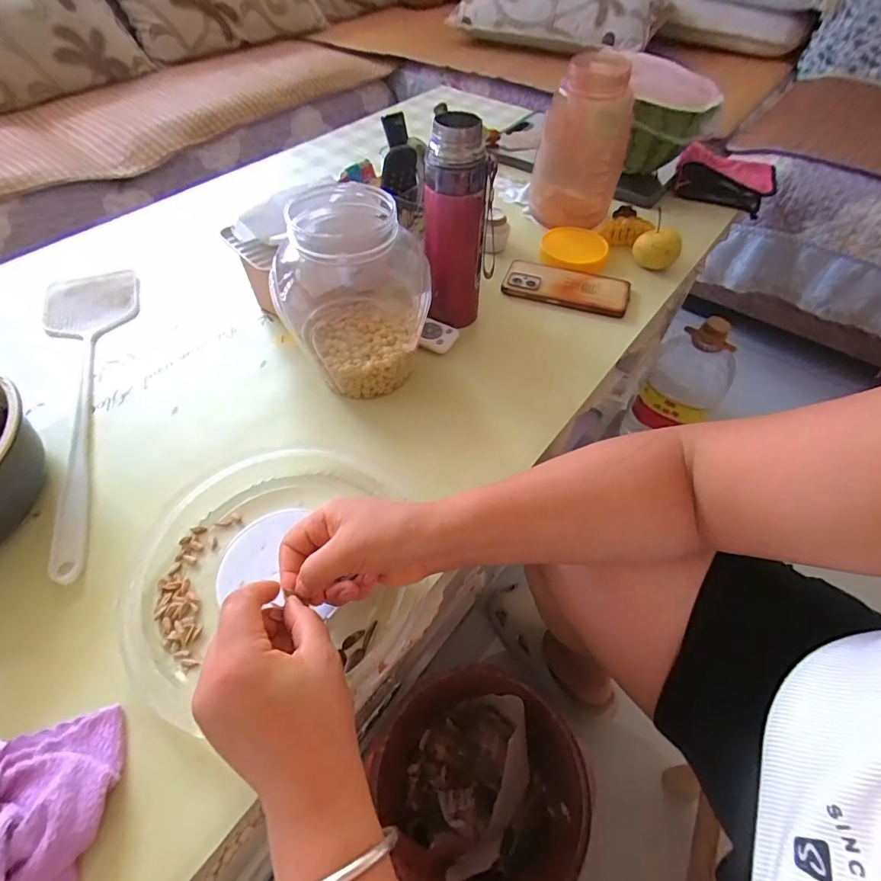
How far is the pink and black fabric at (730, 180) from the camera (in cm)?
80.5
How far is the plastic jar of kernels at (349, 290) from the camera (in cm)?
46.1
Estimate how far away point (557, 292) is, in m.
0.612
